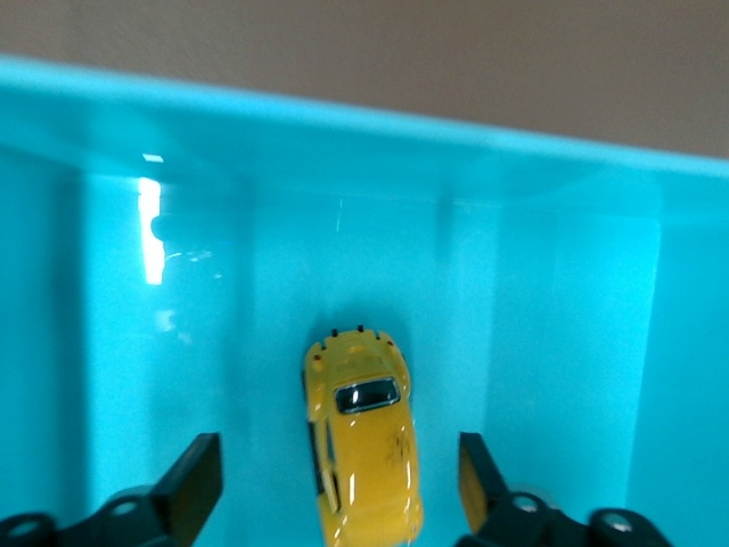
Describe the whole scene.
A yellow toy car sits inside a bright blue plastic bin, between two black gripper fingers at the bottom of the view. Light reflects off the bin's glossy surface on the left. A plain brownish surface is visible beyond the bin's rim.
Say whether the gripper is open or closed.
The gripper is open, with its two fingers spread apart.
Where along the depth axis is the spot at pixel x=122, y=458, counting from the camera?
Relative to the camera, the spot at pixel x=122, y=458 sits at a depth of 18.4 cm.
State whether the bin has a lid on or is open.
The bin is open, with no lid on it.
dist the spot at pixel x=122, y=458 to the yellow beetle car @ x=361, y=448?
As the crow flies, the spot at pixel x=122, y=458 to the yellow beetle car @ x=361, y=448 is 10.6 cm.
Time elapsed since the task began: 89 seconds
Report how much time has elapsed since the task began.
89 seconds have elapsed since the task began.
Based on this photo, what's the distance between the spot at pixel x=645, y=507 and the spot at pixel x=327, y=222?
From the spot at pixel x=645, y=507 to the spot at pixel x=327, y=222 it is 25.2 cm.
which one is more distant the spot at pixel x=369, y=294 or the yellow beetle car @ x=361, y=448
Of the spot at pixel x=369, y=294 and the yellow beetle car @ x=361, y=448, the one farther from the camera is the spot at pixel x=369, y=294.
